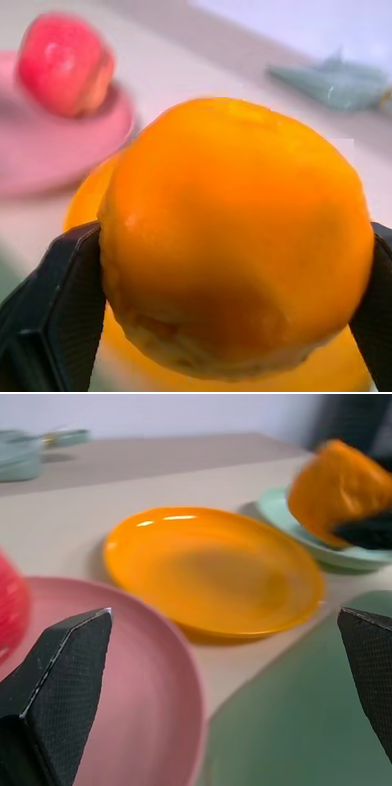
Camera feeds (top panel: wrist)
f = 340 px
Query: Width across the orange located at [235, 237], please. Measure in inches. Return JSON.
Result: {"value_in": 2.4}
